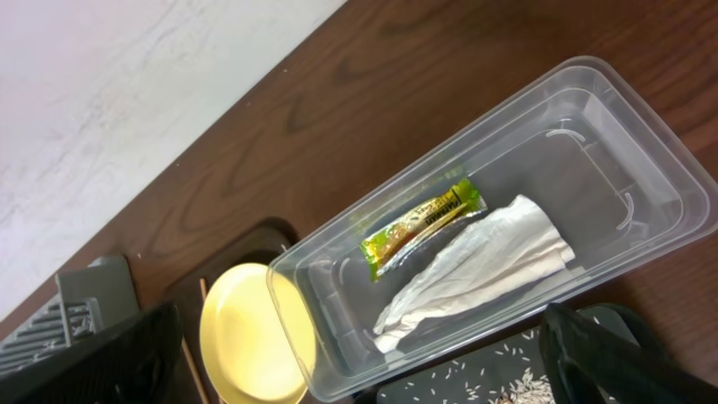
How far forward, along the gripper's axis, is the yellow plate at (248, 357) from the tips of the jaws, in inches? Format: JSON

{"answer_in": 10.7}

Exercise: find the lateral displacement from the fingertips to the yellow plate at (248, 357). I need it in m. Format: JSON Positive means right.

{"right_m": -0.142}

